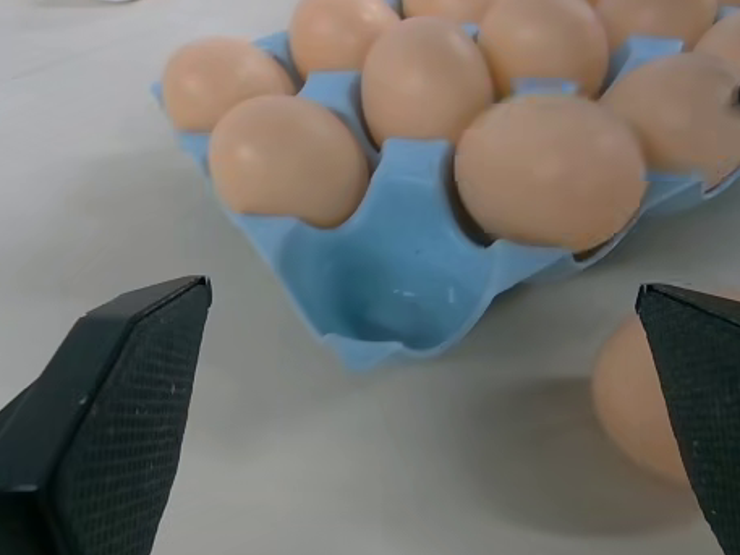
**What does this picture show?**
A black two-fingered gripper is over a pale surface, with a blue tray of brown eggs that has an empty spot at its corner and a loose egg beside it.

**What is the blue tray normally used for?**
Holding and protecting eggs

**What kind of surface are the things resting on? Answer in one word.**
Table

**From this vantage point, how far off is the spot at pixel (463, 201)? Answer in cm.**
16.5 cm

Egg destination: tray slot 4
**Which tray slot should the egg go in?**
The egg should go in tray slot 4.

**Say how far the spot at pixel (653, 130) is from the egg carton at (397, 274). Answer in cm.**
7.8 cm

